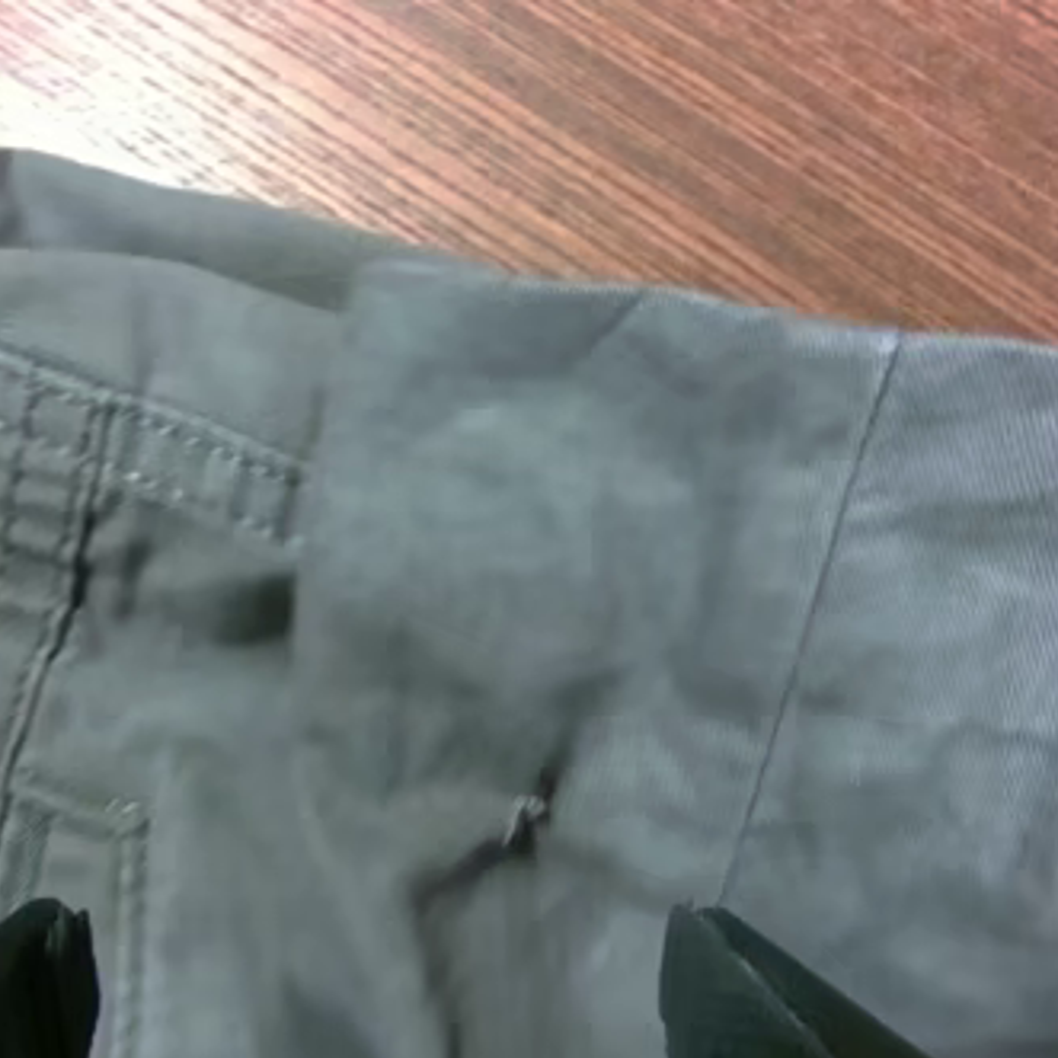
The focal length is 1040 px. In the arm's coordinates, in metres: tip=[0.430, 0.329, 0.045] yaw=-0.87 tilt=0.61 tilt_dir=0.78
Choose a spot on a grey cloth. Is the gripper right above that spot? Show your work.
Grey cloth: at (190, 564)
Going straight down, the gripper lands at: (397, 885)
Offset right in the image ≈ -0.031 m
Offset up in the image ≈ 0.046 m
Image right, in the arm's axes = (cos(yaw), sin(yaw)) = (cos(-0.87), sin(-0.87)) = (0.645, -0.764)
Image up, in the arm's axes = (-sin(yaw), cos(yaw)) = (0.764, 0.645)
Move = offset right × image right + offset up × image up = -0.031 × (0.645, -0.764) + 0.046 × (0.764, 0.645) = (0.015, 0.053) m
New position = tip + move = (0.430, 0.329) + (0.015, 0.053) = (0.445, 0.382) m
Length of the move = √(0.015² + 0.053²) = 0.055 m
Lined up (within 0.02 m)? 0.055 ≥ 0.02, so no
